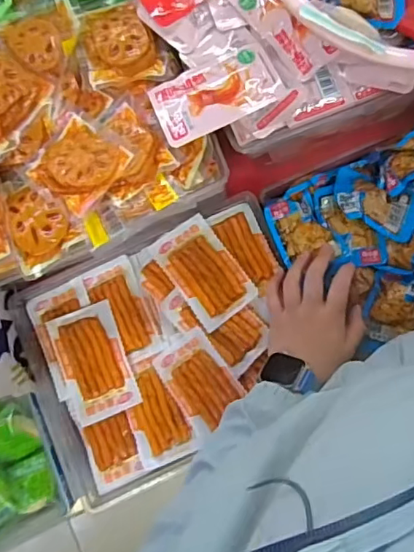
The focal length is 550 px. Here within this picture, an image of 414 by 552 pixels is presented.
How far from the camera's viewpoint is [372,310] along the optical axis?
600mm

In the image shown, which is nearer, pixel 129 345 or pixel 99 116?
pixel 99 116

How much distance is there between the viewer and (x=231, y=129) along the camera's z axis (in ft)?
1.796

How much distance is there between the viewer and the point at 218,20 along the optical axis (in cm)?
54.9

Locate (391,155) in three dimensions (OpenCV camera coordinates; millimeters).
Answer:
(215, -140, 604)

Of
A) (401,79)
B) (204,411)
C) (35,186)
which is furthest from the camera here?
(204,411)

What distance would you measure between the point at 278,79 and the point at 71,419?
1.445 feet

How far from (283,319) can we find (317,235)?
9.9 centimetres

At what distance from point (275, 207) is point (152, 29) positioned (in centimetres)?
23.6

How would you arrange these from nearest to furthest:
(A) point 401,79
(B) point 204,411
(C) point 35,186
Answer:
(A) point 401,79 → (C) point 35,186 → (B) point 204,411

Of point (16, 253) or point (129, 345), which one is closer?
point (16, 253)

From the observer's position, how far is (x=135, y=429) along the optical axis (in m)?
0.643

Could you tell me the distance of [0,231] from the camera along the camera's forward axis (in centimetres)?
55.2

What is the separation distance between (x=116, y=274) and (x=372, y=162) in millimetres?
331

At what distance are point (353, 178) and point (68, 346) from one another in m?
0.371

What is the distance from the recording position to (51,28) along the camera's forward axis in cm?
55.6

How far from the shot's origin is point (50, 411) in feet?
2.193

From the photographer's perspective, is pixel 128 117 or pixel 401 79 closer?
pixel 401 79

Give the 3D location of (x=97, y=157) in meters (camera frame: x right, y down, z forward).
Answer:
(-0.105, -0.117, 0.537)

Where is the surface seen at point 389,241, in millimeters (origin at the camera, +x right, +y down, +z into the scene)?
(205, -39, 592)

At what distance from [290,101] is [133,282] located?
27.5cm

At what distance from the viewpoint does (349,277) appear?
577 mm

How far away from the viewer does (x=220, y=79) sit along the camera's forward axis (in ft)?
1.760
